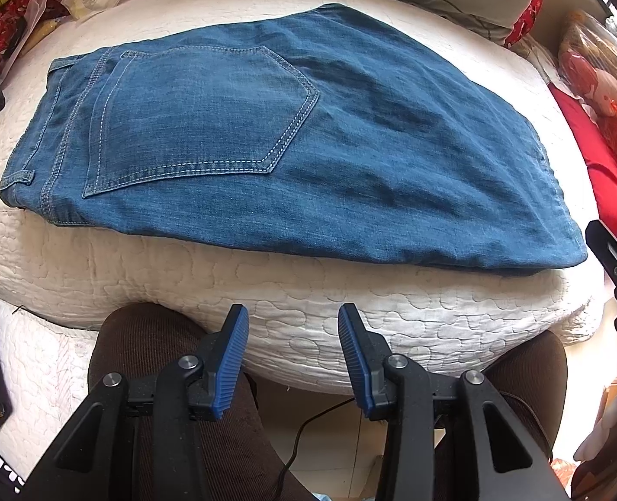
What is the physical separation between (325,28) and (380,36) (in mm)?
61

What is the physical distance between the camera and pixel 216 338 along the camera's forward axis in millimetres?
88

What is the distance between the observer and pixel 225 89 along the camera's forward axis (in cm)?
15.6

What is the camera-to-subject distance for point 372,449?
1.700 feet

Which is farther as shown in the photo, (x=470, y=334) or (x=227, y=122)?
(x=470, y=334)

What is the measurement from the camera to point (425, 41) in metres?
0.260

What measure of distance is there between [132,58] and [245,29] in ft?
0.371

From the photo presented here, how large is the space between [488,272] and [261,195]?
20.0 centimetres

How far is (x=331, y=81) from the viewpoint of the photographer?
0.179 metres

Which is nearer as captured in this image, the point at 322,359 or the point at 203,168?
the point at 203,168

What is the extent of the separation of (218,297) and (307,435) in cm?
52.2

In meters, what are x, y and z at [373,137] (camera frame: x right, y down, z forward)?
(0.049, -0.084, 0.183)

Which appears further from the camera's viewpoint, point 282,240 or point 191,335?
point 191,335

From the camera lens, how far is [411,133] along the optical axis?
188 millimetres

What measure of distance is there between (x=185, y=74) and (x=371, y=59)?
16.0 cm

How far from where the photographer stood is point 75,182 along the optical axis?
0.430 feet

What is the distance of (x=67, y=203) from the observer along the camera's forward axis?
0.397 ft

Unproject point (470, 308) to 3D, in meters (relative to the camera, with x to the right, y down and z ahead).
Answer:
(0.140, 0.051, 0.196)

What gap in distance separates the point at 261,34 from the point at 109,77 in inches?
5.59

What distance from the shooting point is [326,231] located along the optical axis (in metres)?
0.158

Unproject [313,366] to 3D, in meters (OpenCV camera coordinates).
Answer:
(0.005, 0.095, 0.203)
